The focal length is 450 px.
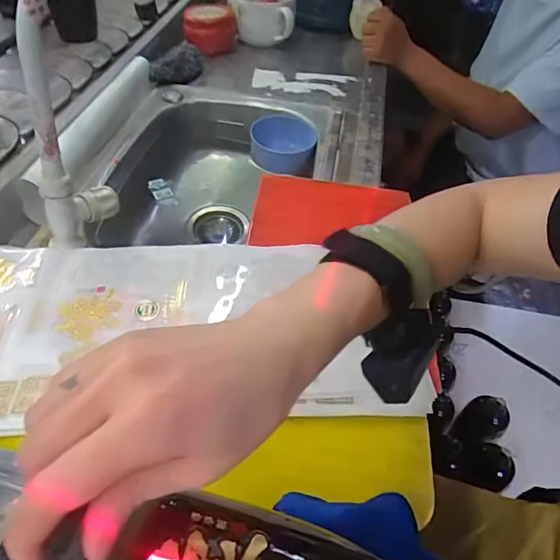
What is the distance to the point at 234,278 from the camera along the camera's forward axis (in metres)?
0.49

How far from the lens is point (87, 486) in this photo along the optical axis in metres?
0.17

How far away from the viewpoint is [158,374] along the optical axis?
18.7cm

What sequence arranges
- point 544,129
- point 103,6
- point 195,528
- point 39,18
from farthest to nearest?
point 544,129
point 103,6
point 39,18
point 195,528

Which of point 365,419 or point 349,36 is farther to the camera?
point 349,36

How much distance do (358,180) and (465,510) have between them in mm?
443

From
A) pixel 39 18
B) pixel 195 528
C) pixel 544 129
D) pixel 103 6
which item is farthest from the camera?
pixel 544 129

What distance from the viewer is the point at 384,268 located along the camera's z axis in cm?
27.9

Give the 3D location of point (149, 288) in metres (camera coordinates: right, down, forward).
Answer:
(-0.142, 0.009, 0.484)

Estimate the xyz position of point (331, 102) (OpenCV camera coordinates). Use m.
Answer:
(0.095, -0.325, 0.816)

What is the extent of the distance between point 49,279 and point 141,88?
1.378 ft

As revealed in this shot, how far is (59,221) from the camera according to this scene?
0.50 metres

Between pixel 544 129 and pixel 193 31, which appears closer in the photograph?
pixel 193 31

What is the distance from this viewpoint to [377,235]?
293 mm

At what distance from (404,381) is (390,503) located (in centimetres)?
11.9

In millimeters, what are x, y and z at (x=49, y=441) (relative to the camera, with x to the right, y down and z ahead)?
(-92, 64, 178)

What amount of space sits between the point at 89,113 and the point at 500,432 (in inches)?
36.30

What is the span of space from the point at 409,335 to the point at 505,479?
714 millimetres

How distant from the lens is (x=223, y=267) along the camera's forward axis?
498 millimetres

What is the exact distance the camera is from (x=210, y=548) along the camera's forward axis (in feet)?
0.73

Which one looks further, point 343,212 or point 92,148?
point 92,148

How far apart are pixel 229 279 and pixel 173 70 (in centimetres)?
51.3

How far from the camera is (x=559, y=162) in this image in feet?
3.54
